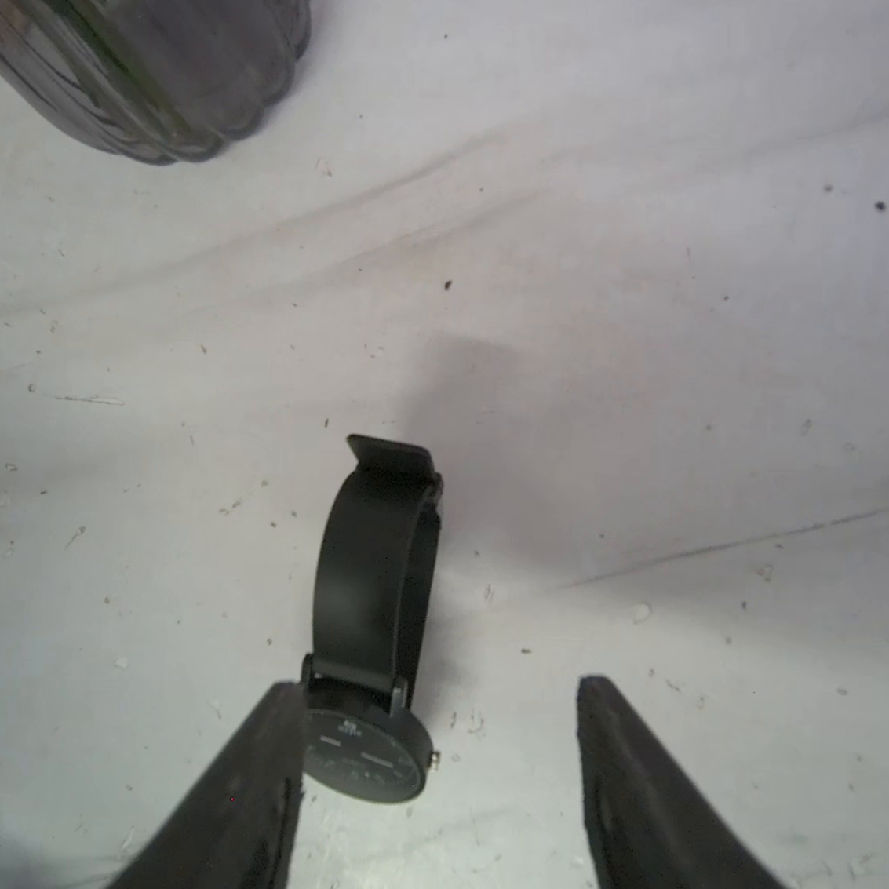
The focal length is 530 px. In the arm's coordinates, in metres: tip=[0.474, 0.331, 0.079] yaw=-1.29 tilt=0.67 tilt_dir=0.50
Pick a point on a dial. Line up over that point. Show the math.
Dial: pixel (373, 756)
Going straight down, the gripper lands at: (469, 637)
Offset right in the image ≈ -0.021 m
Offset up in the image ≈ -0.022 m
Image right, in the arm's axes = (cos(yaw), sin(yaw)) = (cos(-1.29), sin(-1.29)) = (0.277, -0.961)
Image up, in the arm's axes = (-sin(yaw), cos(yaw)) = (0.961, 0.277)
Move = offset right × image right + offset up × image up = -0.021 × (0.277, -0.961) + (-0.022) × (0.961, 0.277) = (-0.027, 0.014) m
Target = tip + move = (0.474, 0.331) + (-0.027, 0.014) = (0.447, 0.345) m
Length of the move = √((-0.027)² + 0.014²) = 0.030 m
Lined up already (within 0.02 m)? 0.030 ≥ 0.02, so no
